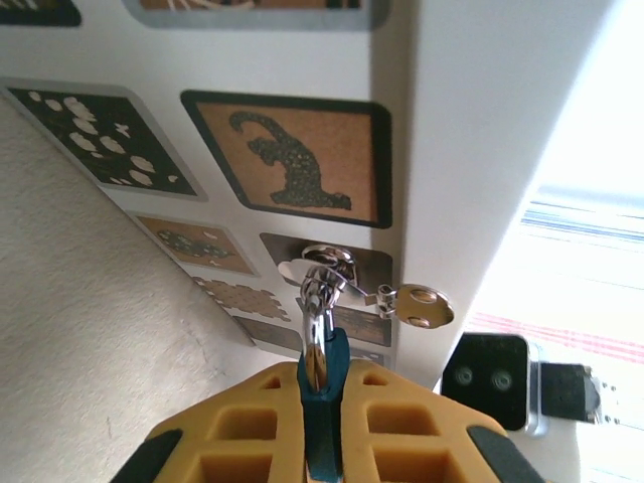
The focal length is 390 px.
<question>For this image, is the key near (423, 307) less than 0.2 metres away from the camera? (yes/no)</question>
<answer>Yes</answer>
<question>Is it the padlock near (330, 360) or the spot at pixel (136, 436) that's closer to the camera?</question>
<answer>padlock near (330, 360)</answer>
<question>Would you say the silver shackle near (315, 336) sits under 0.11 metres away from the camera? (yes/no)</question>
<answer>Yes</answer>
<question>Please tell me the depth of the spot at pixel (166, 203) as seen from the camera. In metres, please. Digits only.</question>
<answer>0.085</answer>
